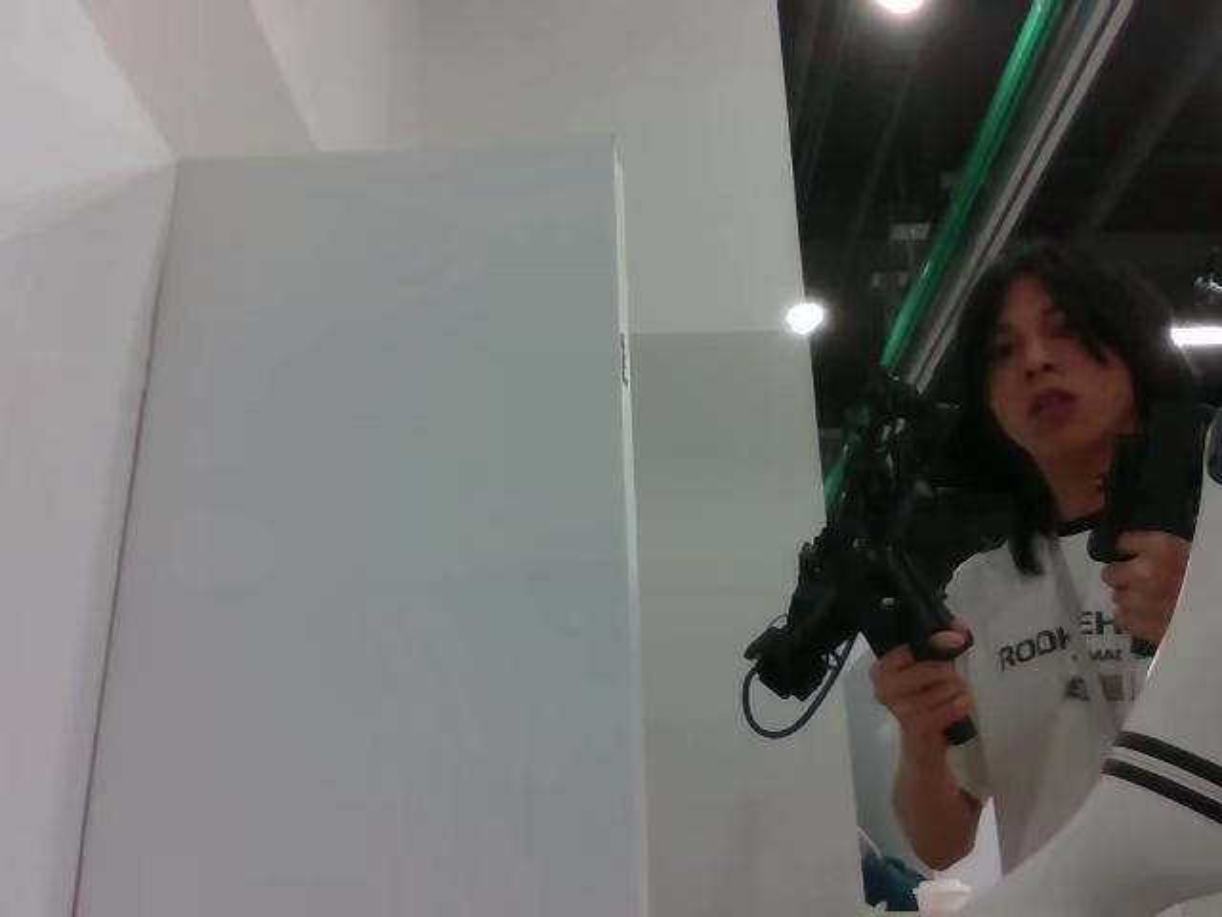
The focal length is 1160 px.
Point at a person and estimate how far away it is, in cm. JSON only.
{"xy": [1053, 575], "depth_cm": 112.5}
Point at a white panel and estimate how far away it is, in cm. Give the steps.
Location: (382, 533)
Edge pixels: (126, 527), (632, 527)
Apparent size = 632 - 126 = 506 px
Real size ~ 36.4 cm
Depth = focal length * real size / apparent size = 1160 * 36.4 / 506 = 83.4 cm
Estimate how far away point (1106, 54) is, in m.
2.86
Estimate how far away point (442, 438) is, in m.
0.86
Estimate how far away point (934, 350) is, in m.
4.10
